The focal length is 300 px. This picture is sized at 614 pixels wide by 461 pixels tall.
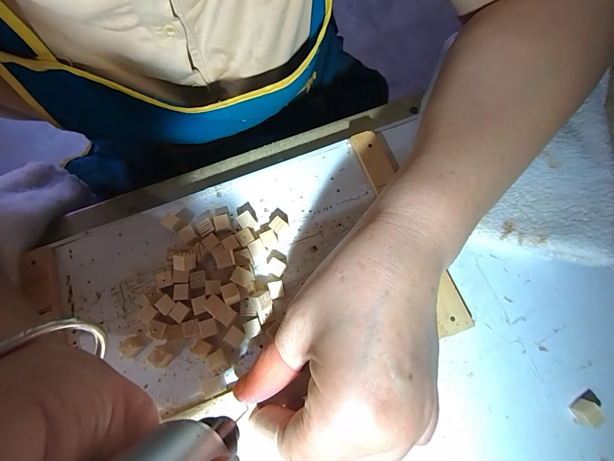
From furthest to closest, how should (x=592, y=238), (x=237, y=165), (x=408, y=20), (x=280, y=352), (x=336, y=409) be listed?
(x=408, y=20) > (x=237, y=165) > (x=592, y=238) > (x=280, y=352) > (x=336, y=409)

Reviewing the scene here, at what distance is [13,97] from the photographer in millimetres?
194

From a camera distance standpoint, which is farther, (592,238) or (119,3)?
(592,238)

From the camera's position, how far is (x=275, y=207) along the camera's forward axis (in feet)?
0.742

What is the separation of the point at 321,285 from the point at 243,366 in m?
0.094

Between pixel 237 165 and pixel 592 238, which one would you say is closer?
pixel 592 238

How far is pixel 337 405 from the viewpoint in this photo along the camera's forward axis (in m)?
0.113

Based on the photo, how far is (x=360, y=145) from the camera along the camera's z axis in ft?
0.752

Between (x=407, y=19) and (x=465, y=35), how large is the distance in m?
1.120

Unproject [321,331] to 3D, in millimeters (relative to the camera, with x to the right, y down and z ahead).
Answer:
(7, 44, 133)

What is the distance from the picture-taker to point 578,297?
198 millimetres

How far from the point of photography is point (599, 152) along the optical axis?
210 millimetres

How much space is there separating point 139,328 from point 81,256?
0.072 m

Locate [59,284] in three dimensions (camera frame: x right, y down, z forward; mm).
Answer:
(-175, 38, 214)

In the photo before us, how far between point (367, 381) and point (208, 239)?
0.463 feet

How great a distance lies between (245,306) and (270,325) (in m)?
0.020

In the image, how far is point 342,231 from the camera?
0.719ft

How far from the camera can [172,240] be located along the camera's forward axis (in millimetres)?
221

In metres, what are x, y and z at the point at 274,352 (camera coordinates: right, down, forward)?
(-0.017, 0.064, 0.161)

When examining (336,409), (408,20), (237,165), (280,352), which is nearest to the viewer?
(336,409)

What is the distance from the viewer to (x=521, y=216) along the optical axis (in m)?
0.199

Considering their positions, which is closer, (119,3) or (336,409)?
(336,409)

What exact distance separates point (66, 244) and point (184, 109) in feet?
0.445
